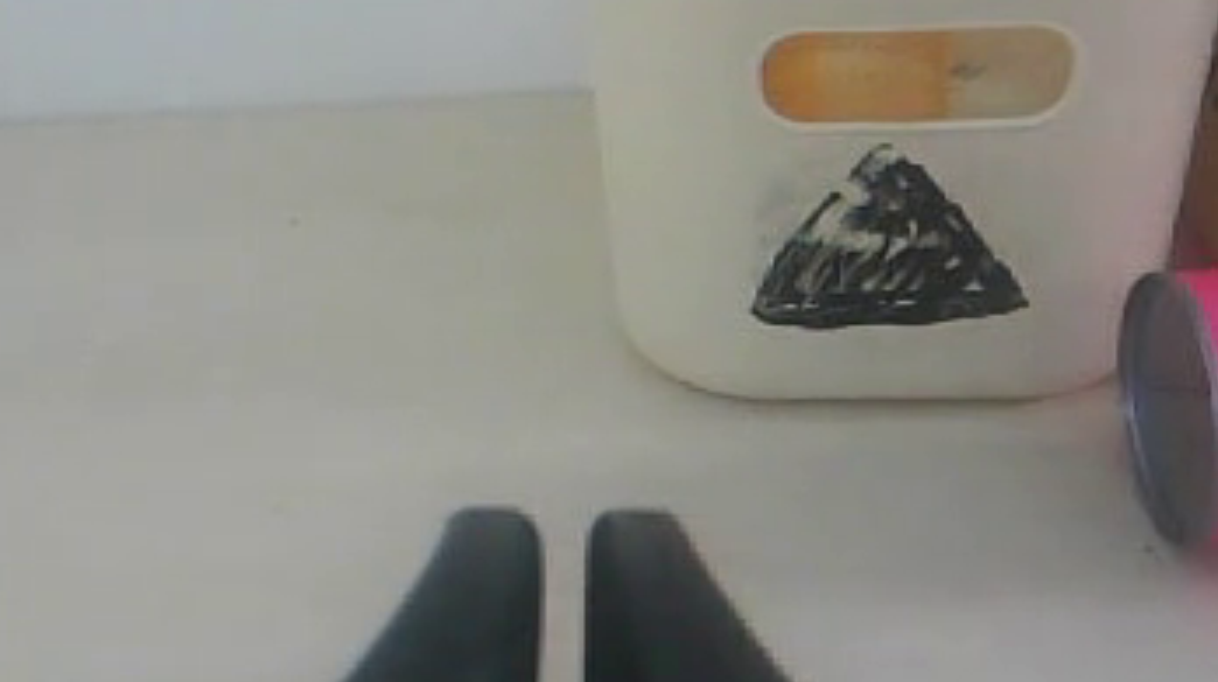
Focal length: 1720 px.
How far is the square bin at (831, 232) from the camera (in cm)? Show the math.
Real size ≈ 15.9 cm
Opposite edges: (593, 55), (1209, 55)
Size in the image = 1209 - 593 = 616 px
Distance from the camera = focal length × real size / size in the image = 1720 × 15.9 / 616 = 44.4 cm
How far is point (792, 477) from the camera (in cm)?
46.3
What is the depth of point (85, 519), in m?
0.461
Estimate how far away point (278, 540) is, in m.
0.448
